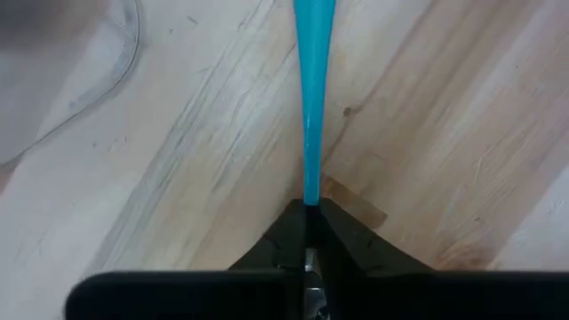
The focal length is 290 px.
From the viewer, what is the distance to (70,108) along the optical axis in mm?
106

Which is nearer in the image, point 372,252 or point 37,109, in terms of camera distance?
point 372,252

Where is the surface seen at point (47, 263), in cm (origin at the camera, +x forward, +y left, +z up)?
(11.3, 9.5, -4.0)

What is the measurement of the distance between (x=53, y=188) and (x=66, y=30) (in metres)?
0.059

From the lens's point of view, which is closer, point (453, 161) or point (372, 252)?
point (372, 252)

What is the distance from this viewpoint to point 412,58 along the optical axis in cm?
10.3

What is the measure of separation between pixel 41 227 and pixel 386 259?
12.8 cm

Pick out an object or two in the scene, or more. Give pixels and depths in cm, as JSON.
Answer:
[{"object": "thin blue utensil", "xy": [313, 98], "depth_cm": 10.1}]

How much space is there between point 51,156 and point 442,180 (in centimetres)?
14.8

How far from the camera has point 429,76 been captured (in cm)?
10.3

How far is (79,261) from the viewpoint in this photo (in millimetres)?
113

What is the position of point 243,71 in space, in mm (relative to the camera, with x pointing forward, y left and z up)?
(105, 16, 33)

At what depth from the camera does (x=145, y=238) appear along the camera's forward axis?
11.1 centimetres

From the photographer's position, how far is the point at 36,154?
0.358 feet

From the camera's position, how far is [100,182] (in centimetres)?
11.0

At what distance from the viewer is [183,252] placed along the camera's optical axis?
11.1 cm
